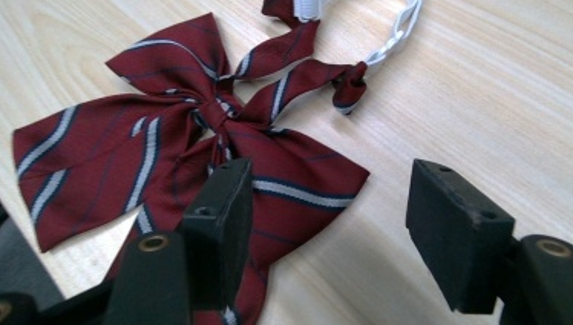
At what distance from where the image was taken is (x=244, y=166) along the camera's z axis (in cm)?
9.3

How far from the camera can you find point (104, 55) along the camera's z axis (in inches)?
7.02

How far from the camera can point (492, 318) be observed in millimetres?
113

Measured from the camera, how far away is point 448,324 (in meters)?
0.115

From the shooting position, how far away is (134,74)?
0.526 ft

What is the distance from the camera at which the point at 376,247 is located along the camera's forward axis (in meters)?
0.127

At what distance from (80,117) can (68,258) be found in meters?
0.064

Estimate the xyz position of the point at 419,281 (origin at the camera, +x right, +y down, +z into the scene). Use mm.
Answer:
(49, 44, 121)

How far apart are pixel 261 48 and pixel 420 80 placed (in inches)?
2.90

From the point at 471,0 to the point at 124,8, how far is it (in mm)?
185

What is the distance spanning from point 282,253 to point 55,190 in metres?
0.103

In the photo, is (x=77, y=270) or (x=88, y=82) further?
(x=88, y=82)

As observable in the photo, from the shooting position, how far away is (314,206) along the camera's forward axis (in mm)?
127

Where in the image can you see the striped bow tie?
[196, 138]

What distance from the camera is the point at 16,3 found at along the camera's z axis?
203mm

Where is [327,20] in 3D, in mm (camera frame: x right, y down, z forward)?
(21, -72, 166)

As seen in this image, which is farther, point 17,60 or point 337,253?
point 17,60

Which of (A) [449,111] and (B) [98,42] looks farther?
(B) [98,42]
